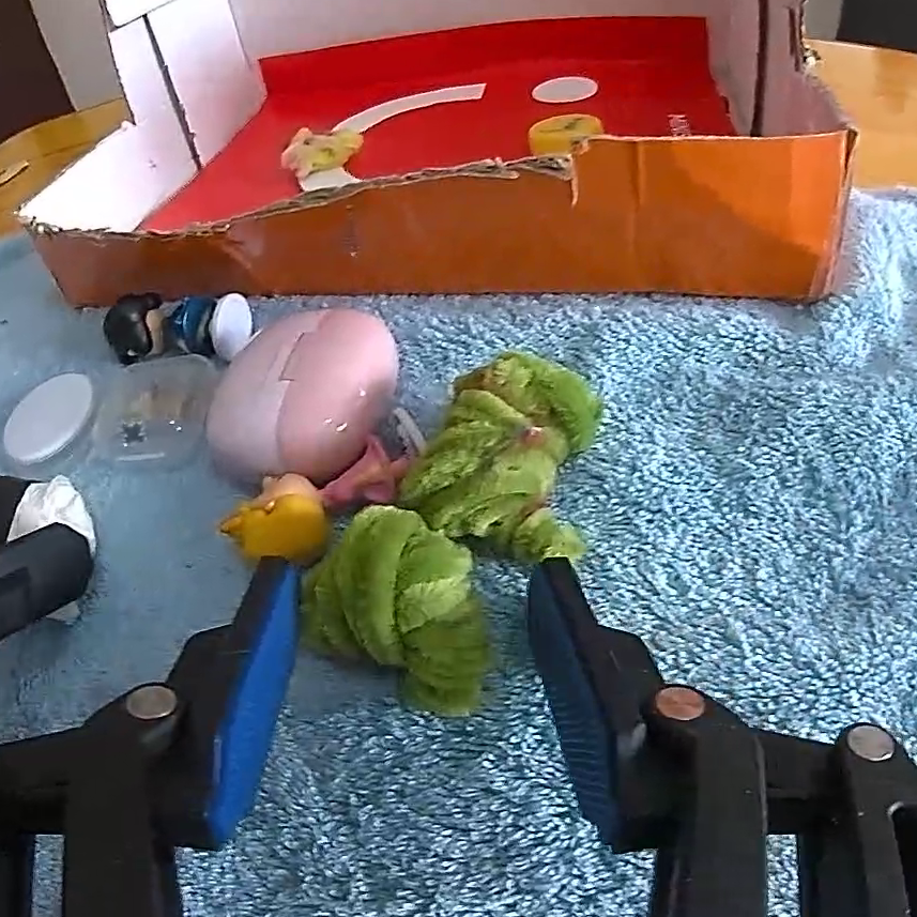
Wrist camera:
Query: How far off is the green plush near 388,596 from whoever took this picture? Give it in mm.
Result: 111 millimetres, roughly.
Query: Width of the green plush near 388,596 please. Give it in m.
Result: It's about 0.036 metres across.
